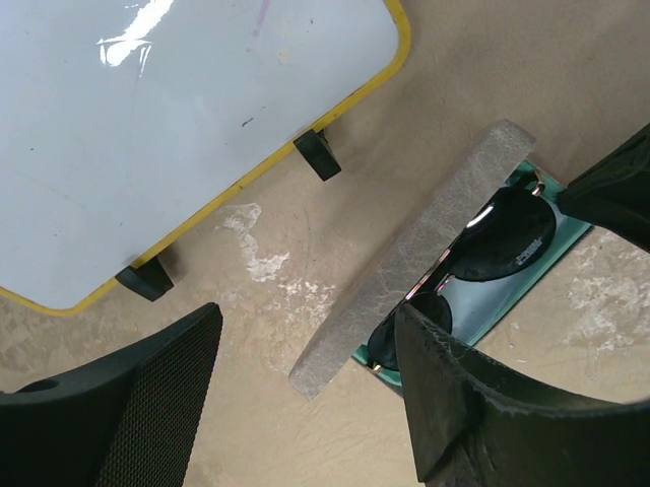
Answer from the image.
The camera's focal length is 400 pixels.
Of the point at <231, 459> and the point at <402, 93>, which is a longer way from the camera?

The point at <231, 459>

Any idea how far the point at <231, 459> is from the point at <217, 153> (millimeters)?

250mm

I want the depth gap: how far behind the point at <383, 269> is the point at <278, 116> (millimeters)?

38mm

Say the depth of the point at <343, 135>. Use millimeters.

243mm

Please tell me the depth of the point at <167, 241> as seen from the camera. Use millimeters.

252mm

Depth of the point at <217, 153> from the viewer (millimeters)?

219mm

